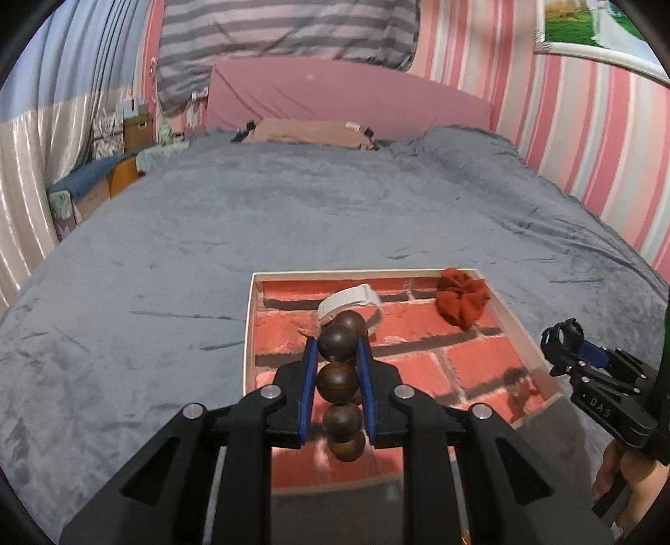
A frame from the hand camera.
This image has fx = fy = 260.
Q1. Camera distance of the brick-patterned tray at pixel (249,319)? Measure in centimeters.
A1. 24.7

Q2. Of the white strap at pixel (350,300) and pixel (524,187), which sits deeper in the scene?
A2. pixel (524,187)

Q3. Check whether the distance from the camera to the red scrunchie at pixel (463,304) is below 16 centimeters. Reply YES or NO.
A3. NO

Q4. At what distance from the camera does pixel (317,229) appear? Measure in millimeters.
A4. 471

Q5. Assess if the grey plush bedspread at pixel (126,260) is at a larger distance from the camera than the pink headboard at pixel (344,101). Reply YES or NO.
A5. NO

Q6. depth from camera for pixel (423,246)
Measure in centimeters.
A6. 46.9

